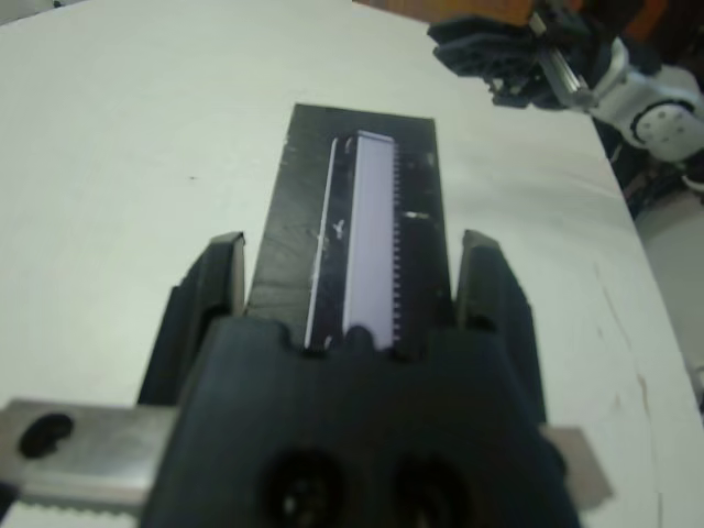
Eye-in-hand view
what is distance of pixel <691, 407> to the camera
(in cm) 20.7
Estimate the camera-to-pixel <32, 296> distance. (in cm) 20.6
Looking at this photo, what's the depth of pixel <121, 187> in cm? 27.5
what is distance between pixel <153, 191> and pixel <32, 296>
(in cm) 11.7
